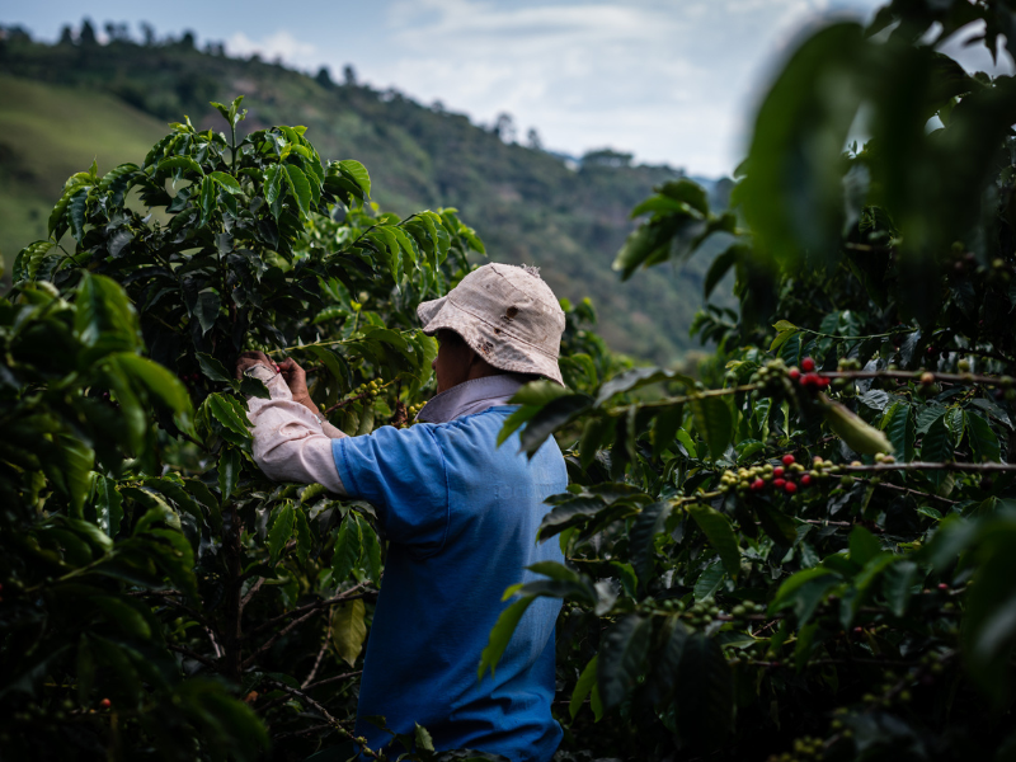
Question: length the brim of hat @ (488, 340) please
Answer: 29cm.

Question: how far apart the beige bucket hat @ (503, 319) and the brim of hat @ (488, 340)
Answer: 5cm.

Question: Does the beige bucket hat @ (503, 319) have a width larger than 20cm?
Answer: Yep.

